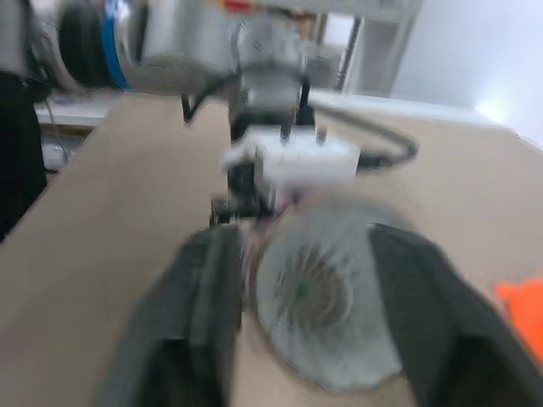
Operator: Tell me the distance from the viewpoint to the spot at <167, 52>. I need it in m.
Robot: Around 0.214 metres.
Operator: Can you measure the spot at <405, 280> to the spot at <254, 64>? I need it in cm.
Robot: Around 19.2 centimetres.
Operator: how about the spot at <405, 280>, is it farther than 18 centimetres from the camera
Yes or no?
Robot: No.
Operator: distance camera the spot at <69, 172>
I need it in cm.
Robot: Around 38.9 centimetres.
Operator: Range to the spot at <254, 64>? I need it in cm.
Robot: Around 22.6 centimetres.
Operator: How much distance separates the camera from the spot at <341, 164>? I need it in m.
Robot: Around 0.164 metres.
